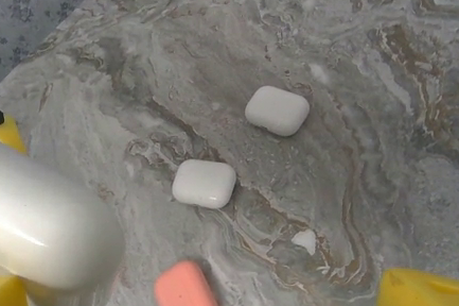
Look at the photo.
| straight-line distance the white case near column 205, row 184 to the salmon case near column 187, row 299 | 4.0 inches |
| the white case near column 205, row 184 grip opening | 2.4 inches |
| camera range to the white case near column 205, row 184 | 15.1 inches |
